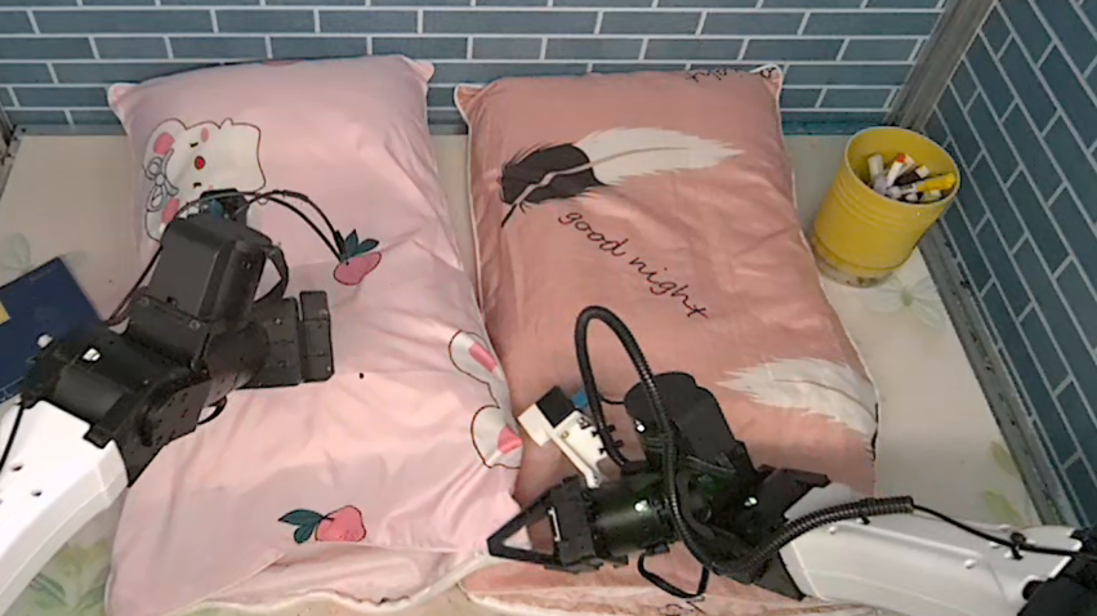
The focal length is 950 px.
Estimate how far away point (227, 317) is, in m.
0.592
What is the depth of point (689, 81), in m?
1.176
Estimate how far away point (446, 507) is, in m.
0.830
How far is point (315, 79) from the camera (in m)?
1.152
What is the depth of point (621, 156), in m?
1.100
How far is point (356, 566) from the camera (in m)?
0.859
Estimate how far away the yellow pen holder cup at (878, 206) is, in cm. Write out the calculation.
Edge pixels: (831, 177), (926, 236)
Actual size ≈ 12.3 cm
Apparent size = √((926 - 831)² + (236 - 177)²) = 112 px
Distance from the camera = focal length × actual size / apparent size = 950 × 12.3 / 112 = 104.3 cm
